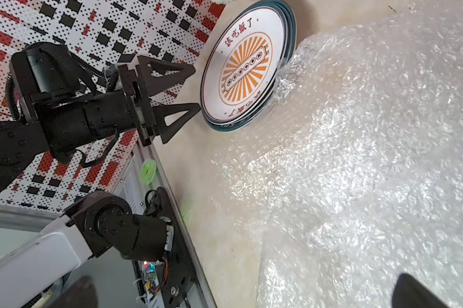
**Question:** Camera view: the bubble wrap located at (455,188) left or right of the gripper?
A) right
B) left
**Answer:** A) right

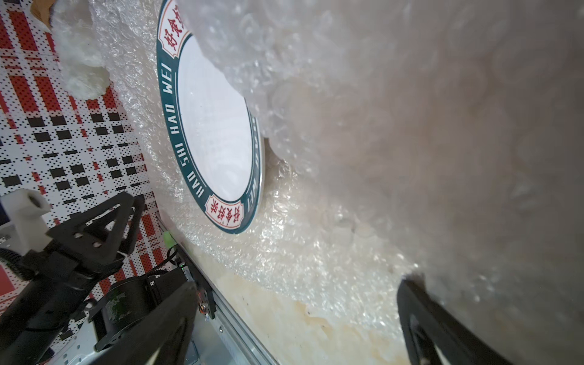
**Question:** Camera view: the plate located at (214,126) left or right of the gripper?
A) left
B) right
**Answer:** A) left

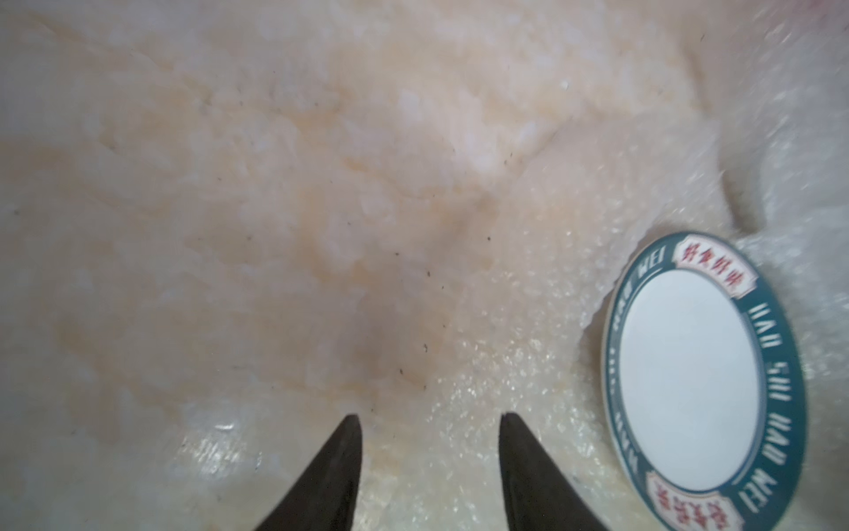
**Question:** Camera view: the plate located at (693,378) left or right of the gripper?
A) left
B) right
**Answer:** B) right

